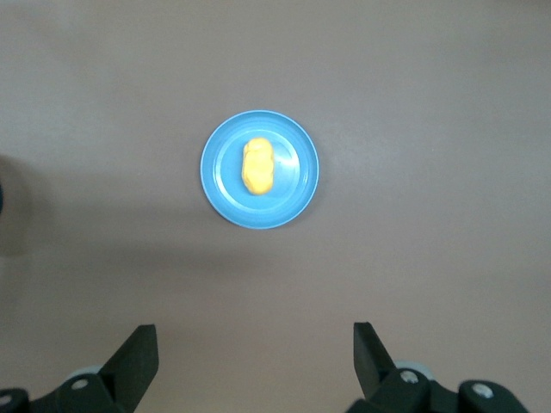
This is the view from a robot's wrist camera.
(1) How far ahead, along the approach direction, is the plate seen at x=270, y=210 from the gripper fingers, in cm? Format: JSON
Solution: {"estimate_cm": 41.2}
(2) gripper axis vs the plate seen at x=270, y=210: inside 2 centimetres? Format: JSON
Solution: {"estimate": true}
